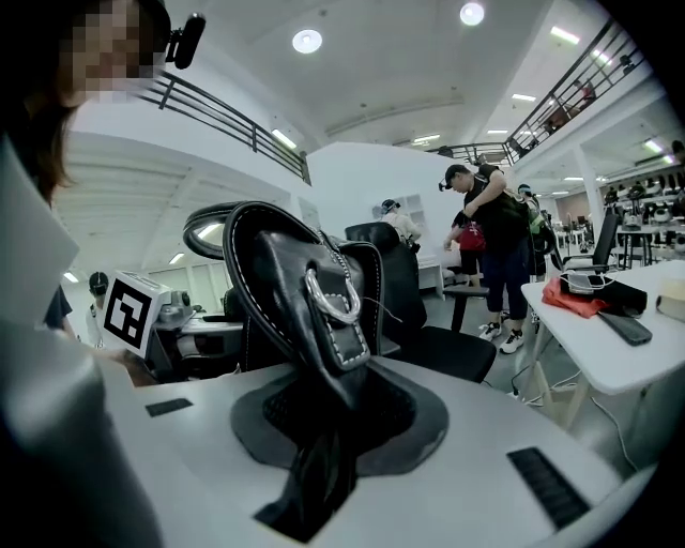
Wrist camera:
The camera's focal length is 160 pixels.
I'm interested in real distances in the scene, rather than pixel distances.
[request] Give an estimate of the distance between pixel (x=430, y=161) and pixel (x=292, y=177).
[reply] 2.64m
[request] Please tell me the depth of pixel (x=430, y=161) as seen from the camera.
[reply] 2.46m
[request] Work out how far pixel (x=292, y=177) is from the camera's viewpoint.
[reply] 2.72m
